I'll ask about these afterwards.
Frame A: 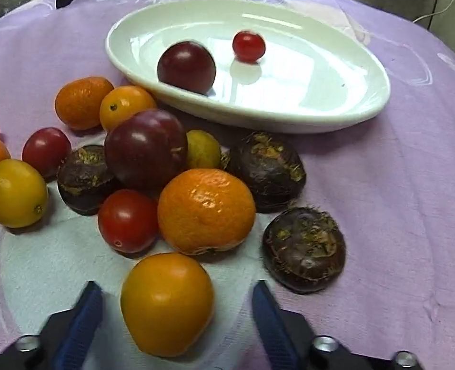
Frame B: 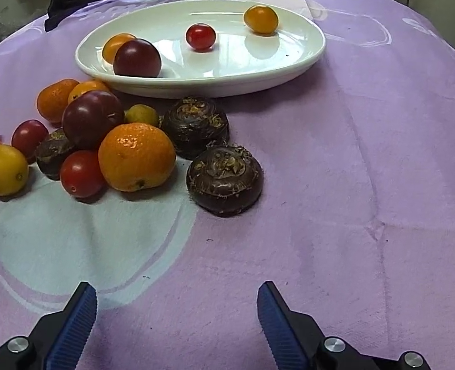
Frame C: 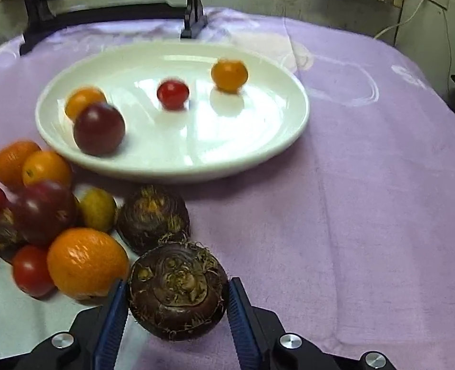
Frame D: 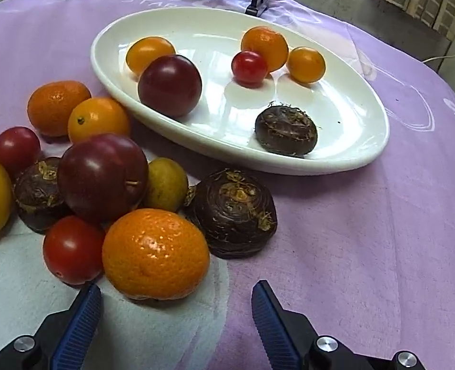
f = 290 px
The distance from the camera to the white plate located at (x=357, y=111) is 257 mm.
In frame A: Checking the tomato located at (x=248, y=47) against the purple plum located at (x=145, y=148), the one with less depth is the purple plum.
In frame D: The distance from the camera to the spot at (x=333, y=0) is 872 mm.
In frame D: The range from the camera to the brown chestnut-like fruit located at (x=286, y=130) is 179 mm.
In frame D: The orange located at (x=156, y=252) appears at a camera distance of 99 mm.
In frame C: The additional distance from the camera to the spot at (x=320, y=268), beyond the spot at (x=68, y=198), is 28 mm.
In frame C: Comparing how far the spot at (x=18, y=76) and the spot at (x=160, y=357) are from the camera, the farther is the spot at (x=18, y=76).
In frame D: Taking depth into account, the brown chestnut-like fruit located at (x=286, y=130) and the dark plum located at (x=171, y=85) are 76 mm apart.
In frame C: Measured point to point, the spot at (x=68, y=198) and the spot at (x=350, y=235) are 182 mm apart.
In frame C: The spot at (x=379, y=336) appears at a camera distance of 140 mm.
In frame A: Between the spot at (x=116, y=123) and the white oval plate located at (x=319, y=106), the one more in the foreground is the spot at (x=116, y=123).
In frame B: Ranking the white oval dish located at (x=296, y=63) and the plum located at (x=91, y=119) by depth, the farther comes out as the white oval dish.
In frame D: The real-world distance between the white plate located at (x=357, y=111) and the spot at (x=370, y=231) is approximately 130 mm.
